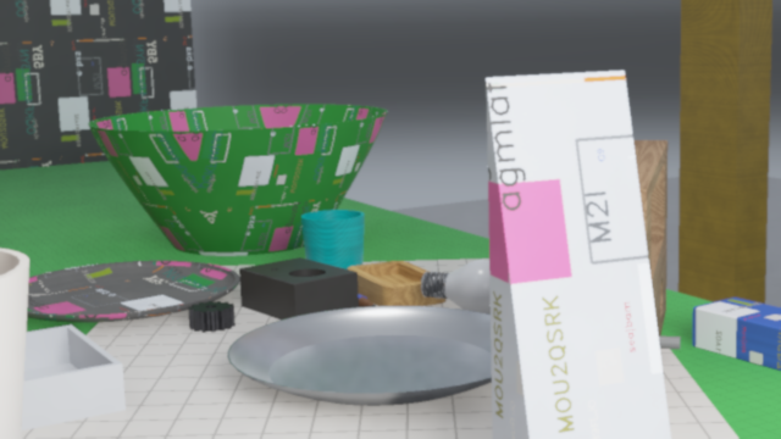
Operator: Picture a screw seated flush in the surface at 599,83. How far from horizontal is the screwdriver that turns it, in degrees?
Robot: 14
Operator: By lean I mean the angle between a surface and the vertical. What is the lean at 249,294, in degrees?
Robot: 0
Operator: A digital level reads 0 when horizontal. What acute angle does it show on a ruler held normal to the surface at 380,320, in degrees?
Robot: 60
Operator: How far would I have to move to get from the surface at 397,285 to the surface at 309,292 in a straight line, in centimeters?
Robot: 6.1
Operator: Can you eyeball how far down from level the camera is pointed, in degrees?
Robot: 10
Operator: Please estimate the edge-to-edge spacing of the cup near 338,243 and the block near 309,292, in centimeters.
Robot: 2.7
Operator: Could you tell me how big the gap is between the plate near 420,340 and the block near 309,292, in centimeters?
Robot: 3.6
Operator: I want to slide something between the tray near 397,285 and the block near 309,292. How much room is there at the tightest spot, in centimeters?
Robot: 1.6
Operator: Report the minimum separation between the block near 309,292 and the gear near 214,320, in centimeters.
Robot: 2.5
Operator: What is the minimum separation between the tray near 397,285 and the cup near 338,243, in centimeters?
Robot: 0.9
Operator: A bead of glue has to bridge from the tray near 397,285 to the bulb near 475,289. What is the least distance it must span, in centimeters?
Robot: 0.7
